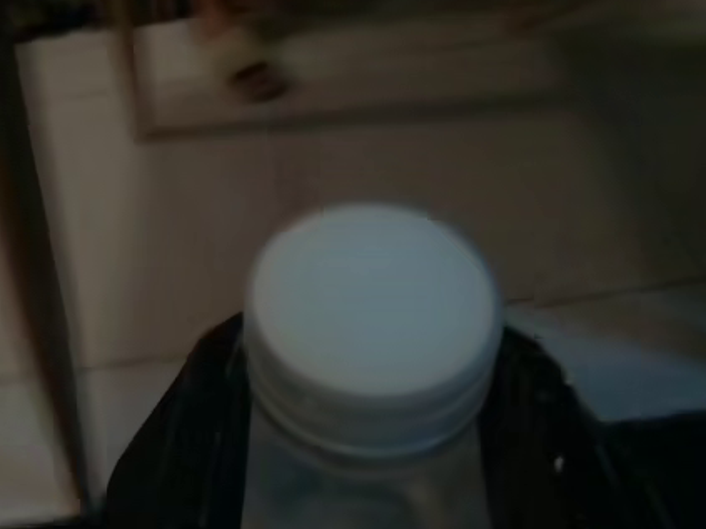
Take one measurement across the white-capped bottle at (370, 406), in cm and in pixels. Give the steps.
Actual size ≈ 2.6 cm
Endpoints: (254, 404), (479, 409)
Size in the image = sqrt((479 - 254)^2 + (409 - 404)^2) = 225 px
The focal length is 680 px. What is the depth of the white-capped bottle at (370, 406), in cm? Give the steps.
Distance from the camera = focal length * actual size / size in the image = 680 * 2.6 / 225 = 7.9 cm
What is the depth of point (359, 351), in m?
0.07
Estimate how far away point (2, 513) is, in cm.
82.9
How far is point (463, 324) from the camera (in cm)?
7.9
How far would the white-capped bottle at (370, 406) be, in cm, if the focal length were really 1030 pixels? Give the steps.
Distance from the camera = focal length * actual size / size in the image = 1030 * 2.6 / 225 = 11.9 cm
